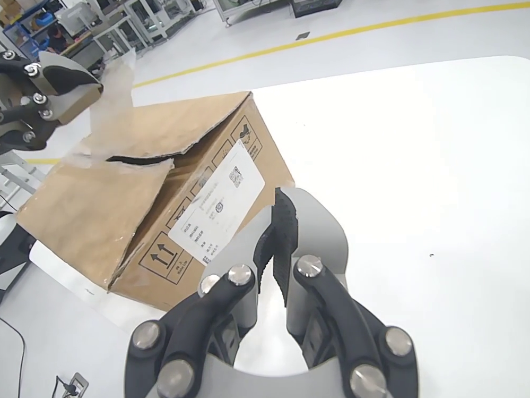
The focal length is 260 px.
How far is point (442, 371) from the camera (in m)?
0.212
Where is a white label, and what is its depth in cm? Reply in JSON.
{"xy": [213, 218], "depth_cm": 27.0}
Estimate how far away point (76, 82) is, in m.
0.224
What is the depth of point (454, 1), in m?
1.696
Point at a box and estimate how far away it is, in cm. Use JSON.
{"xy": [132, 226], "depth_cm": 21.3}
